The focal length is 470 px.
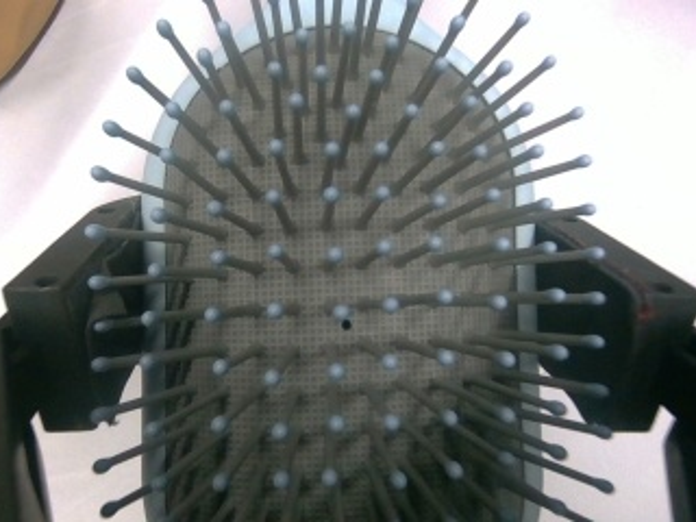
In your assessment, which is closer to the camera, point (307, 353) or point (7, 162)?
point (307, 353)

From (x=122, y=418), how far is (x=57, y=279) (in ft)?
0.329

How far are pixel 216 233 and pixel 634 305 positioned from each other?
7.2cm

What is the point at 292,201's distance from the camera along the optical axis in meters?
0.094

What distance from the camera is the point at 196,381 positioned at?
0.088 metres

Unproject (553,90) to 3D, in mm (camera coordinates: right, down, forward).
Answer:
(68, -57, 162)

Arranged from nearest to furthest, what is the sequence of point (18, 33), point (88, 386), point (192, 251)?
point (88, 386) → point (192, 251) → point (18, 33)

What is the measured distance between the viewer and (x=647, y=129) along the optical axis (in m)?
0.162

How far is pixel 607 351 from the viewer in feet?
0.270

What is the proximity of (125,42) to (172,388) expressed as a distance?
0.133 meters

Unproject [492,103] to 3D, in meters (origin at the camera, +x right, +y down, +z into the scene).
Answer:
(0.029, -0.032, 0.096)

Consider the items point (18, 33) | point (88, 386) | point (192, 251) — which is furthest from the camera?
point (18, 33)

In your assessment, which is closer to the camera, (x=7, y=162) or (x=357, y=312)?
(x=357, y=312)

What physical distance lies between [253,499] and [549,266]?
7.1cm

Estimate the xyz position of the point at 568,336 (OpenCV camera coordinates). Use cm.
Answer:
(3.8, 1.3, 8.4)

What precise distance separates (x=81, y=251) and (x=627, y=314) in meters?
0.091

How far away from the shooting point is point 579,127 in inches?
6.34

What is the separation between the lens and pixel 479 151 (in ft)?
0.308

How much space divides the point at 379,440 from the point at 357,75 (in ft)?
0.236

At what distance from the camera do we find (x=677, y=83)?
0.535 feet

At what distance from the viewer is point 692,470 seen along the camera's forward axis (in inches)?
2.77

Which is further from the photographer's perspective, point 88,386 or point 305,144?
point 305,144

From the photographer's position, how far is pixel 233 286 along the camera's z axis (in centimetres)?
9.2
